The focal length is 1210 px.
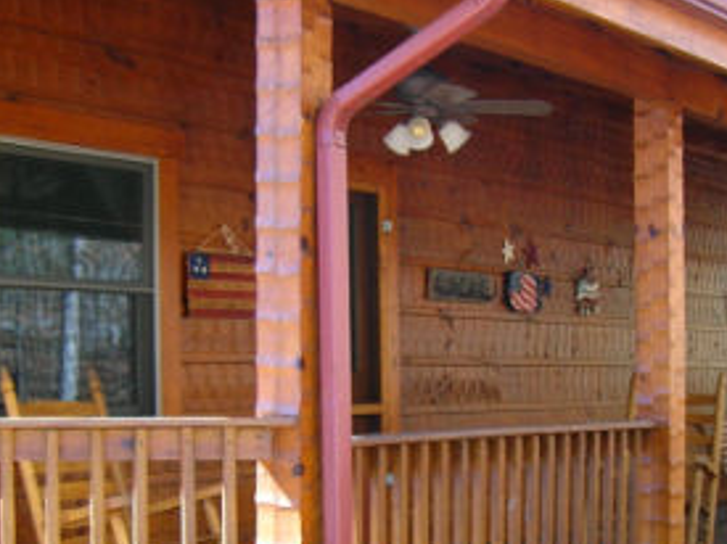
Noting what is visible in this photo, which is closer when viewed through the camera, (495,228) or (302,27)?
(302,27)

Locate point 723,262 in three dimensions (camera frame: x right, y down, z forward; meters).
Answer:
(2.91, -0.08, 9.66)

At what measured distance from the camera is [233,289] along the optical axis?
556 centimetres

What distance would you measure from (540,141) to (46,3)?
351cm

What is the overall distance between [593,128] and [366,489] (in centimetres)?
493

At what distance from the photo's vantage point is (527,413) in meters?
7.29

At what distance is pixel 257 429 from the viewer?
3371 millimetres

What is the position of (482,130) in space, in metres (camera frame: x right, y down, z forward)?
(0.70, -0.82, 7.15)

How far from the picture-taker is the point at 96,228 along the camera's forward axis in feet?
16.8

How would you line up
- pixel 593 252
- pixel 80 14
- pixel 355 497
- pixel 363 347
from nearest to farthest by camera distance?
pixel 355 497 → pixel 80 14 → pixel 363 347 → pixel 593 252

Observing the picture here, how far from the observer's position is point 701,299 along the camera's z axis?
9.40 metres

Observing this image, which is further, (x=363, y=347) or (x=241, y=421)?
(x=363, y=347)

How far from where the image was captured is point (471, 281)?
692 cm

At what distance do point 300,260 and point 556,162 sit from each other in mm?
4576

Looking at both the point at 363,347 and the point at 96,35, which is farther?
the point at 363,347

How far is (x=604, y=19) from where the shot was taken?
4.06m

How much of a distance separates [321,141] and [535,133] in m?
4.27

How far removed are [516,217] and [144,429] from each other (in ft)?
14.6

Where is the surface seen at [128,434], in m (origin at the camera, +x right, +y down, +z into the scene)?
(-0.63, 0.44, 3.24)

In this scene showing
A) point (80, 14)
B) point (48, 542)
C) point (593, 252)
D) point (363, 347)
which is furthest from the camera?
point (593, 252)

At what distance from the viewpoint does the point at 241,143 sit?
5670 mm

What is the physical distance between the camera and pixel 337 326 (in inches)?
136

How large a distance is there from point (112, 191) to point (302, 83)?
1948 millimetres
